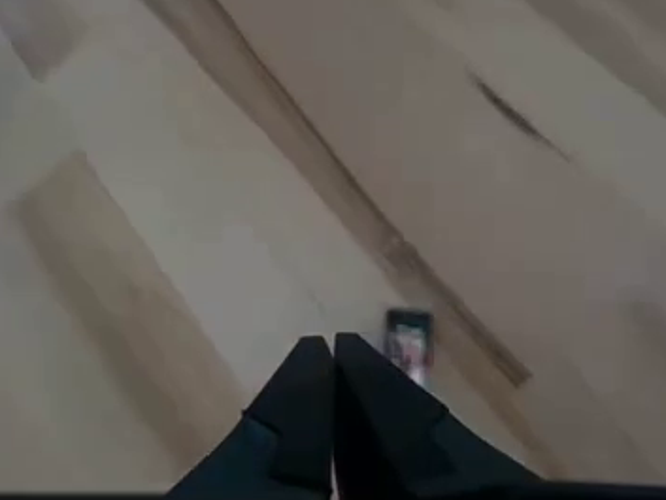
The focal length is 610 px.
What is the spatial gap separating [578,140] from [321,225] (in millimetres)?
61

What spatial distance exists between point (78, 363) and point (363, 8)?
0.400ft

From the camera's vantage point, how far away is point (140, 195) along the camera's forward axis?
167 mm

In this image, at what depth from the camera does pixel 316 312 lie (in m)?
0.15

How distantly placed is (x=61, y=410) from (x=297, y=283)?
0.07 m

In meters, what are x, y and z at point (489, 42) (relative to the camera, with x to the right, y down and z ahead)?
(0.038, -0.051, 0.156)

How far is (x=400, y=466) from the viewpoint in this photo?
2.49 inches

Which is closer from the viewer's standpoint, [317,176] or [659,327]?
[659,327]

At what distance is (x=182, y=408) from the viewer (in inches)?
5.94

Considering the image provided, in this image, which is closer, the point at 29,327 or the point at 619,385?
the point at 619,385

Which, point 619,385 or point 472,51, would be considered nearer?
point 619,385

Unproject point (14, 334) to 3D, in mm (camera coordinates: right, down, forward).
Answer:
(-91, 24, 166)

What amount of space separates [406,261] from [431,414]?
0.248 ft

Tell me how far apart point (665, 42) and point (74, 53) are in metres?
0.16

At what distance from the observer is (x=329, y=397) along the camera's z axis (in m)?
0.08

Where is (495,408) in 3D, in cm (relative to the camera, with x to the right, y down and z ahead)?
(3.4, 3.4, 13.7)

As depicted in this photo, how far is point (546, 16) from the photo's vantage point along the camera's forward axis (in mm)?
155

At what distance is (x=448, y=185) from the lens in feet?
0.49

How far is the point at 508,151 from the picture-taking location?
14.9cm

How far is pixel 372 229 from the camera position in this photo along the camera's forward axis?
151mm
